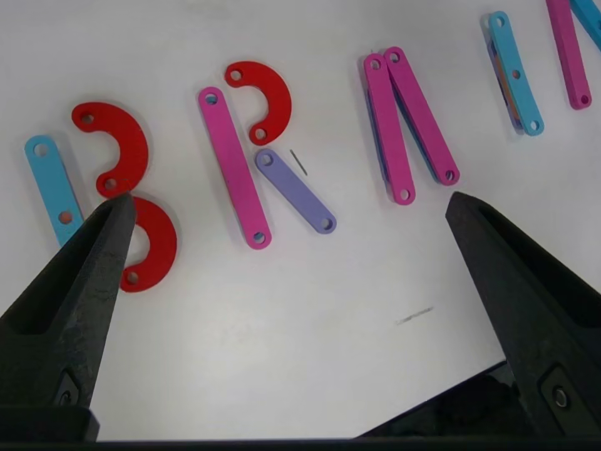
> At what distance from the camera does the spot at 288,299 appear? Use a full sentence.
The estimated depth of the spot at 288,299 from the camera is 33.0 centimetres.
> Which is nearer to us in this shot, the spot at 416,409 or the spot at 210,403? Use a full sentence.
When the spot at 416,409 and the spot at 210,403 are compared by distance to the camera, the closer is the spot at 210,403.
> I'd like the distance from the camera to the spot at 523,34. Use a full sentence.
The camera is separated from the spot at 523,34 by 40.8 centimetres.
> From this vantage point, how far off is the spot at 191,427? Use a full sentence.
The range from the camera to the spot at 191,427 is 30.4 centimetres.
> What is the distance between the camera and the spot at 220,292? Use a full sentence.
From the lens, the spot at 220,292 is about 31.3 centimetres away.
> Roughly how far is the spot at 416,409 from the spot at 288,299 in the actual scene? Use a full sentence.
The vector from the spot at 416,409 to the spot at 288,299 has a length of 15.3 centimetres.
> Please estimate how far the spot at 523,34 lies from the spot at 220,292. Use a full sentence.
Measured point to point, the spot at 523,34 and the spot at 220,292 are 37.8 centimetres apart.
